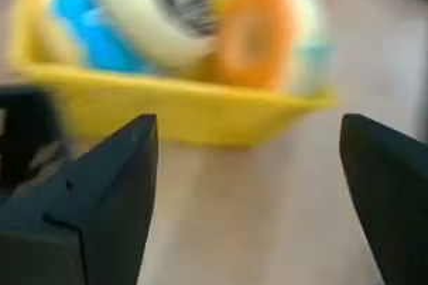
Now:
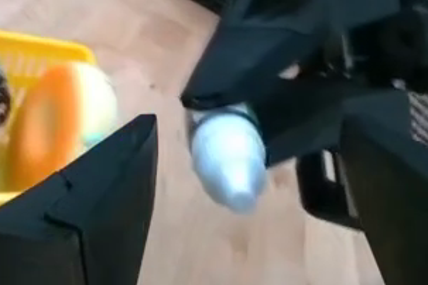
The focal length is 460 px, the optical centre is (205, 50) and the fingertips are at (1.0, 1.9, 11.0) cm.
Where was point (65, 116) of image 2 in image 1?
[276, 26]
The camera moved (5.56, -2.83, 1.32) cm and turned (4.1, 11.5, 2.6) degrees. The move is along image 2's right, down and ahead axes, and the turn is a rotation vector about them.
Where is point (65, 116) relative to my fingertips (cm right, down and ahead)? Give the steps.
Match in image 1: (276, 26)
Lens distortion: small
Corrected for the turn = (276, 26) rotated by (-4.1, -11.5, -2.6) degrees = (183, 58)
Shift in x = 183 - 65 = 118 px
Pixels from centre = 183 - 205 = -22 px
Depth = (focal length · move right - pixels from centre · move ahead) / shift = (460 · 5.56 - (-22) · 1.32) / 118 = (2557.6 - (-29.04)) / 118 = 2586.64 / 118 = 21.9 cm
Right of the camera = (x - centre x) · depth / focal length = (65 - 205) · 21.9 / 460 = -6.7 cm
Down from the camera = (y - centre y) · depth / focal length = (116 - 50) · 21.9 / 460 = 3.1 cm
Offset = (right, down, depth) - fingertips = (-6.7, 3.1, 21.9) - (1.0, 1.9, 11.0) = (-7.7, 1.2, 10.9) cm
If I closed now, would that point be between the fingertips? no
